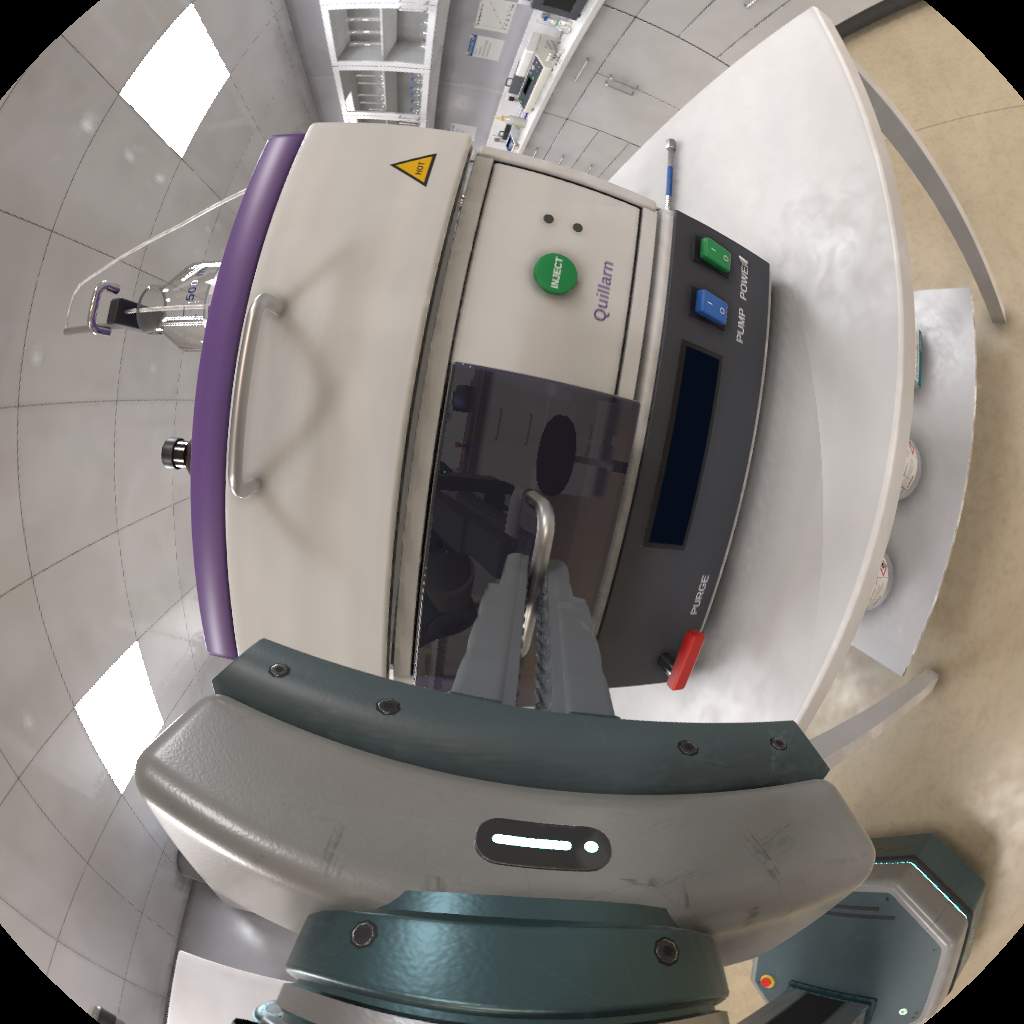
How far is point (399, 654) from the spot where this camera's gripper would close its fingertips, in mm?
117

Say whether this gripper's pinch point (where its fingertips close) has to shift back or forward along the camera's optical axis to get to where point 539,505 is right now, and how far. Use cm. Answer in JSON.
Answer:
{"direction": "back", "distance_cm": 2.0}

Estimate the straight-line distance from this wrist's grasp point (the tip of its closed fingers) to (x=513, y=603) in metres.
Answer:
0.064

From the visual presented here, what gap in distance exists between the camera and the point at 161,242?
1.008 meters

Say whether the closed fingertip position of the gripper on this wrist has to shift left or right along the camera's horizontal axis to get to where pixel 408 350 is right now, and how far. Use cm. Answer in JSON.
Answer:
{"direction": "left", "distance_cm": 6.7}

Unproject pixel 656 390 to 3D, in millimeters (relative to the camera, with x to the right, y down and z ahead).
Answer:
(95, -80, 242)

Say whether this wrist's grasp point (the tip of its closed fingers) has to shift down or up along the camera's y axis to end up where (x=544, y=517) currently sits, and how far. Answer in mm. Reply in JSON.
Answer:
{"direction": "up", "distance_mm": 32}

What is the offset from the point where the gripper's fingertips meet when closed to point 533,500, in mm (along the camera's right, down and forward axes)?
(-1, -40, -12)

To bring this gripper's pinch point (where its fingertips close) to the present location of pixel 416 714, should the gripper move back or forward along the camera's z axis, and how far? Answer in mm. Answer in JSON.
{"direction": "back", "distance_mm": 140}

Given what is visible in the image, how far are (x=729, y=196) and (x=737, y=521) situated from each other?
35.7 centimetres

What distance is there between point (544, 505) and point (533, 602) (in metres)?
0.046

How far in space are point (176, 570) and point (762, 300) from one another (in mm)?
2750

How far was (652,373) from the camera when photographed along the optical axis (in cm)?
24.1

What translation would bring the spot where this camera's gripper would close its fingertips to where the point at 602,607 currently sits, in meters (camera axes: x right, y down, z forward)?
(0.054, 0.035, 0.071)

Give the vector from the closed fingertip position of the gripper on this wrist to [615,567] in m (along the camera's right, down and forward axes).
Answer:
(0.061, 0.004, 0.065)

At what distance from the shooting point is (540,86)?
121.7cm

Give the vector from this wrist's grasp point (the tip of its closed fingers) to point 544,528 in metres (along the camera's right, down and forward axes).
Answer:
(0.003, -0.027, -0.027)

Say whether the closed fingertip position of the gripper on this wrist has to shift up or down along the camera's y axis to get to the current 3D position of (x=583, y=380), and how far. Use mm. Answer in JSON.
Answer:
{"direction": "up", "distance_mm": 116}

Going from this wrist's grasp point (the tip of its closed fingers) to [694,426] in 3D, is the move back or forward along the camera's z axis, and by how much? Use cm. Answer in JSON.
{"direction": "forward", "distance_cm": 4.7}

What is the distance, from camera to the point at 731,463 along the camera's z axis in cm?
26.9
